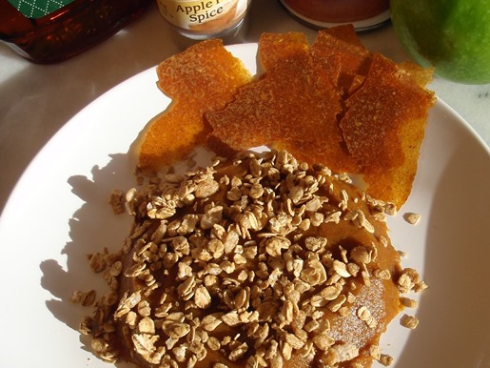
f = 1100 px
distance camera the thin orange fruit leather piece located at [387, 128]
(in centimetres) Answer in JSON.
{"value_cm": 49}
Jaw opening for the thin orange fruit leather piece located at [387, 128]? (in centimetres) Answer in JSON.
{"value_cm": 4}
